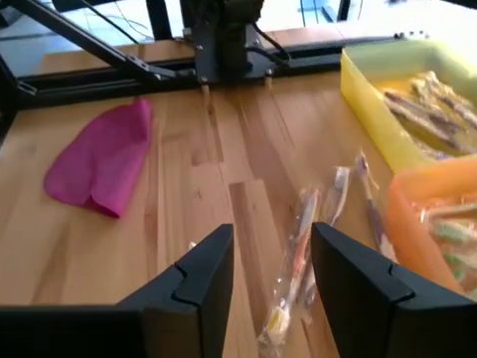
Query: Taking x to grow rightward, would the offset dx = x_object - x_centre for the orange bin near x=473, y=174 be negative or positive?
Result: positive
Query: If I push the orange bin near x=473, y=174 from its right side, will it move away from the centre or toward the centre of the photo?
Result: toward the centre
